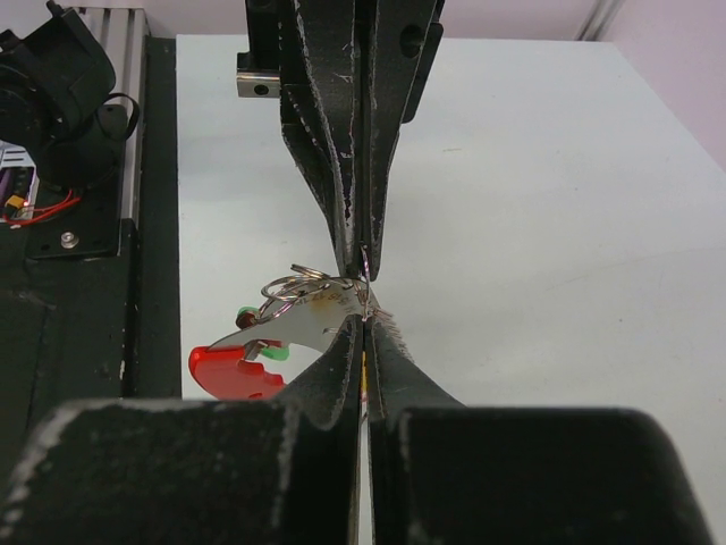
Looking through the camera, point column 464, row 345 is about 39.8cm away.
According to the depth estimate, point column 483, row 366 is 39.0cm from the camera.
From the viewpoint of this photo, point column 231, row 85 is 54.8cm away.
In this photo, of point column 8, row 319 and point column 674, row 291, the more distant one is point column 674, row 291.
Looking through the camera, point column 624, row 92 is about 65.8cm away.
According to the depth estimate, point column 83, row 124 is 37.0cm from the camera.
